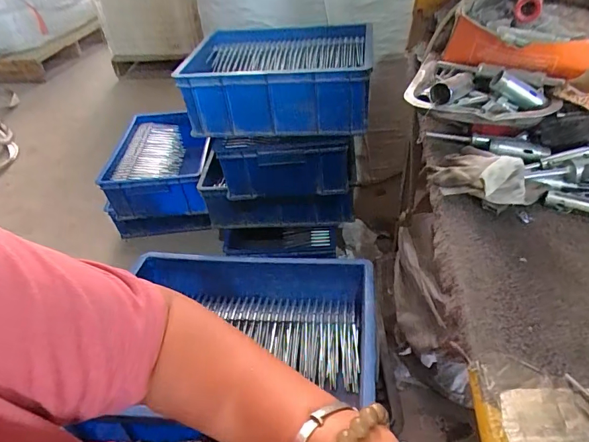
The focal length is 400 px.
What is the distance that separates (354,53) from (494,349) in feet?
2.882

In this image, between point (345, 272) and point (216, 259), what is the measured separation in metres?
0.222

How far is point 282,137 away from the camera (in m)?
0.863

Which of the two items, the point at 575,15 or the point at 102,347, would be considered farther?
the point at 575,15

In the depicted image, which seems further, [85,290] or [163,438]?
[163,438]

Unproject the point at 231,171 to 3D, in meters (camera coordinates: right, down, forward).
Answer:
(-0.140, -0.111, 0.906)

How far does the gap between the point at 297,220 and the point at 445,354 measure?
0.492 m

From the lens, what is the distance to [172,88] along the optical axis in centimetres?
183.3

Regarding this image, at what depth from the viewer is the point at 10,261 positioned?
0.226 meters

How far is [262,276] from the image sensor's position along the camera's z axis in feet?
2.292

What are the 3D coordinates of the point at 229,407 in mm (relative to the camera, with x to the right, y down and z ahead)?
(-46, 133, 288)

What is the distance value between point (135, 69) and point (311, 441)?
2279mm

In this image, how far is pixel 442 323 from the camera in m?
0.757

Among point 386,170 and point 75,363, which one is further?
point 386,170

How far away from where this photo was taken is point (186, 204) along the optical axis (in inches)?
44.86

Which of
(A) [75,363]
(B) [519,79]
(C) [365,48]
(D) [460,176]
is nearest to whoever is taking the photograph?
(A) [75,363]

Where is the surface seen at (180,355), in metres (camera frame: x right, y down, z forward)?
(-0.089, 0.105, 0.313)

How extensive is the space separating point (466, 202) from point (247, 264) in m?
0.376

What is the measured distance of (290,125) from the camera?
890 mm

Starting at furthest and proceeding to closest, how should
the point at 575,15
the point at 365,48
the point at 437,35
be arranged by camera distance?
the point at 365,48 → the point at 437,35 → the point at 575,15

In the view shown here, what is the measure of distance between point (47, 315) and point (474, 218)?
399 millimetres

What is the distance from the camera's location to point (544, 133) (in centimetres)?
49.1

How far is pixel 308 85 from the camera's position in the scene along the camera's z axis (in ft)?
2.653
